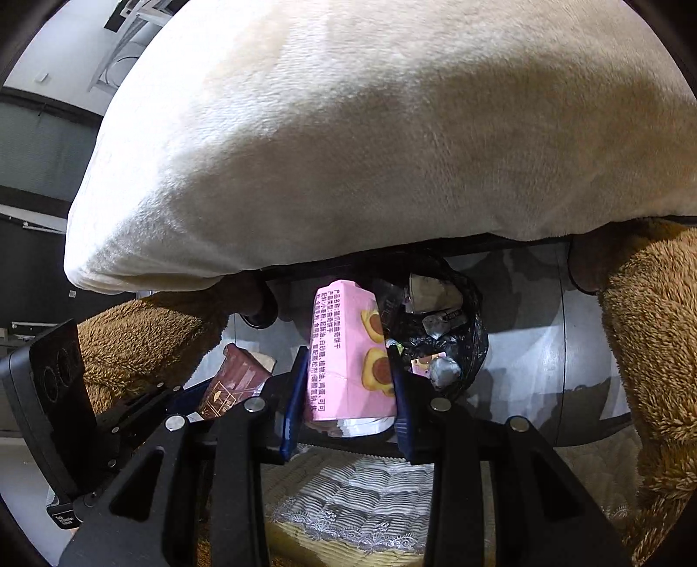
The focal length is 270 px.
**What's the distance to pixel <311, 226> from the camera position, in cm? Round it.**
It's roughly 14 centimetres from the lens.

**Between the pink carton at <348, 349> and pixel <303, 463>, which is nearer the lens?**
Pretty sure it's the pink carton at <348, 349>.

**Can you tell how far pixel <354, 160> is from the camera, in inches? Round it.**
3 inches.

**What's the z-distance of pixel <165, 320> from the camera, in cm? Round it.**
Its depth is about 31 centimetres.

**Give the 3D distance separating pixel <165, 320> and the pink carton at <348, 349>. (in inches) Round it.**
My estimate is 13 inches.

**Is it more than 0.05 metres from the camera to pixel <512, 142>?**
Yes.

